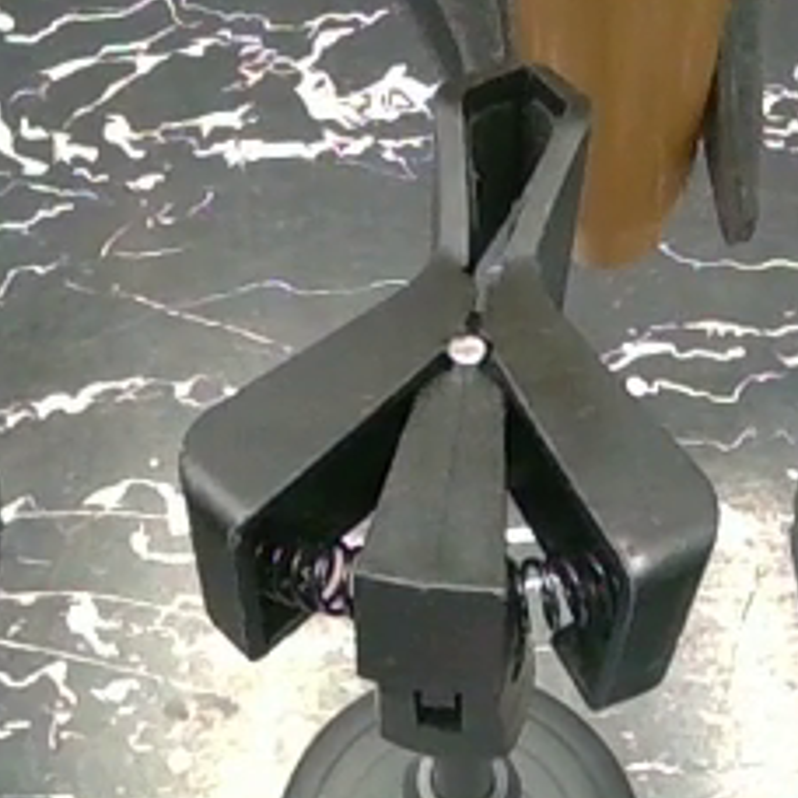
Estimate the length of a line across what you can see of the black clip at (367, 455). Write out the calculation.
Actual span ~ 4.3 cm
Opposite edges: (191, 514), (613, 374)
Apparent span = sqrt((613 - 191)**2 + (514 - 374)**2) = 445 px
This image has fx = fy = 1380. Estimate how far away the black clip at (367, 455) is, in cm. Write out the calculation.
Distance = focal length * actual span / apparent span = 1380 * 4.3 / 445 = 13.3 cm
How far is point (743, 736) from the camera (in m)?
0.418
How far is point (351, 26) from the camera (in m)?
0.550
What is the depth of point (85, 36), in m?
0.551
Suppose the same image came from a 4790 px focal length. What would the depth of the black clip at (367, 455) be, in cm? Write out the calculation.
Distance = focal length * actual span / apparent span = 4790 * 4.3 / 445 = 46.3 cm
